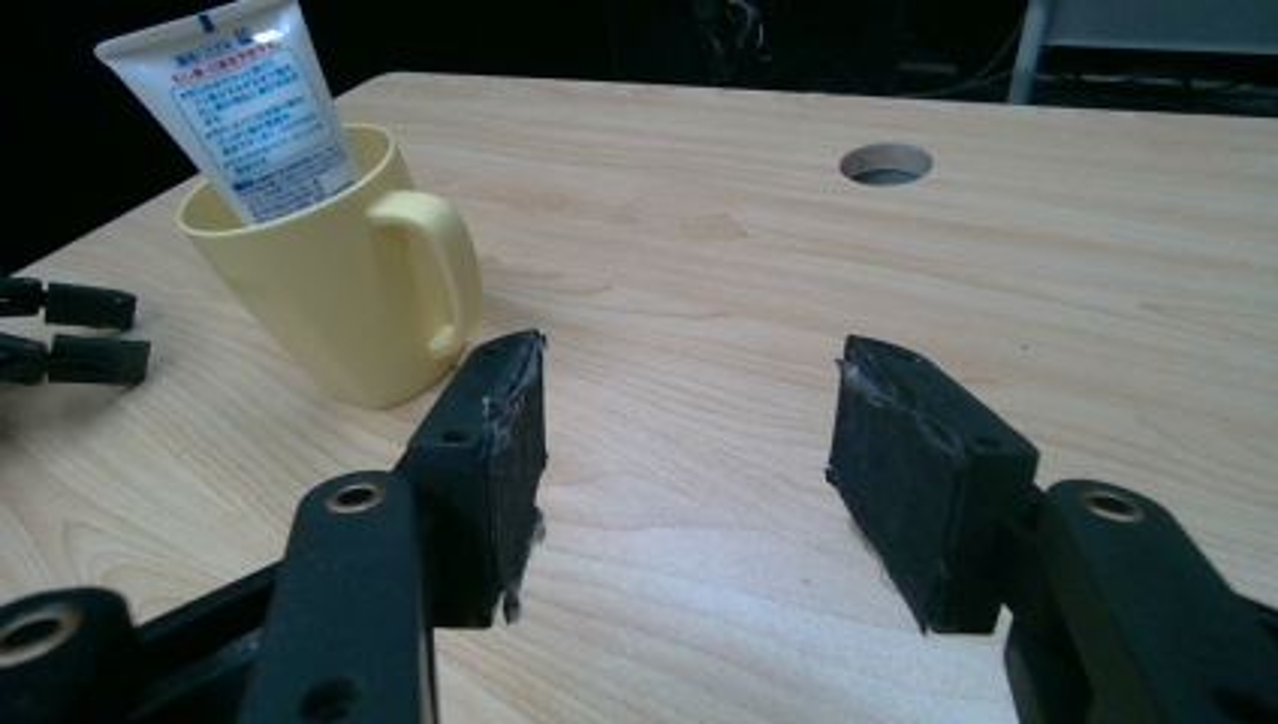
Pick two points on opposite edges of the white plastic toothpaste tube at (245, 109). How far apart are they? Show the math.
True size ≈ 5.3 cm
Edges: (171, 136), (325, 81)
Apparent size = √((325 − 171)² + (136 − 81)²) = 164 px
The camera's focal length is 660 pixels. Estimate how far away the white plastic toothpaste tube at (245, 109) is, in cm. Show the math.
Depth = focal length × true size / apparent size = 660 × 5.3 / 164 = 21.3 cm
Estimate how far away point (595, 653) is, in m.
0.198
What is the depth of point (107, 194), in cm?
86.5
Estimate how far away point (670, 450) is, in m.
0.249
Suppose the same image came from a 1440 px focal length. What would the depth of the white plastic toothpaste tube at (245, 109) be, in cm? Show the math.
Depth = focal length × true size / apparent size = 1440 × 5.3 / 164 = 46.5 cm
